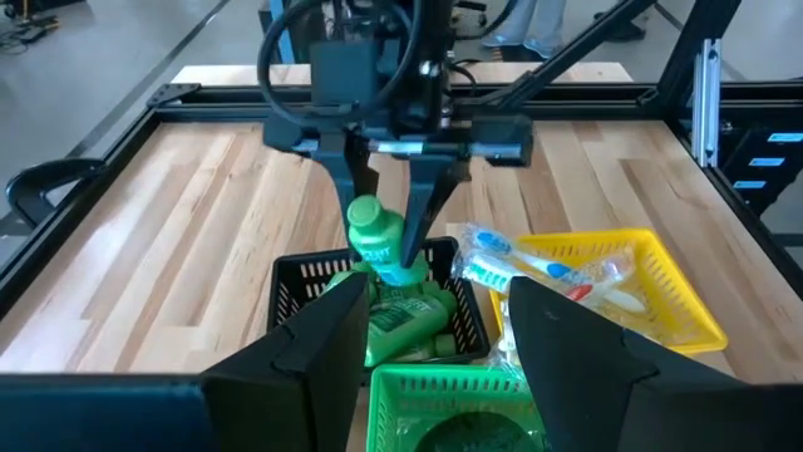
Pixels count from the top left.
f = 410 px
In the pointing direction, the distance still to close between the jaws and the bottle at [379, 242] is 14 cm.
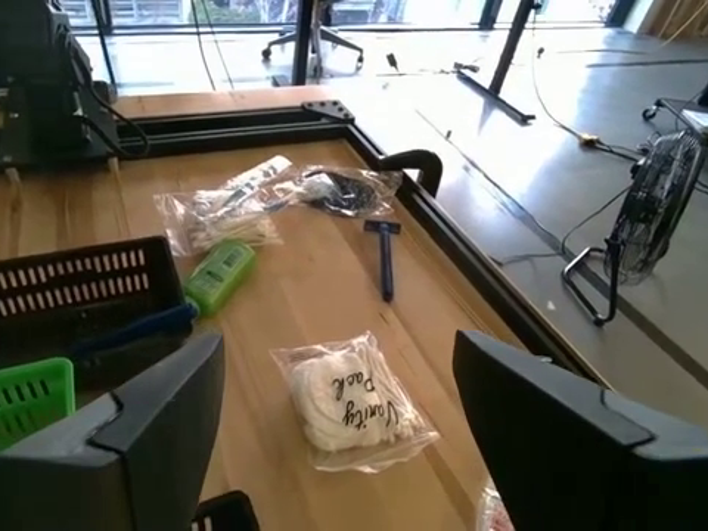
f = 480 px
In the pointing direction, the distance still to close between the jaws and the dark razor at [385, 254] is 35 cm.
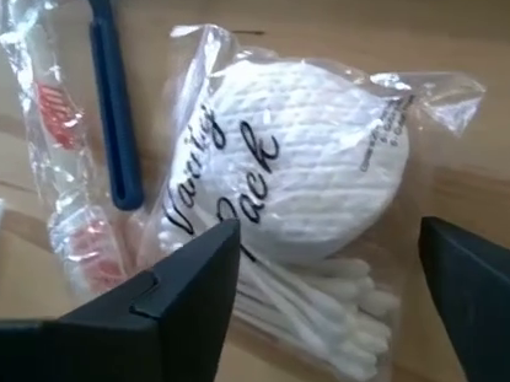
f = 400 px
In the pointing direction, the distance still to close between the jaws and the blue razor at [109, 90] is 6 cm.
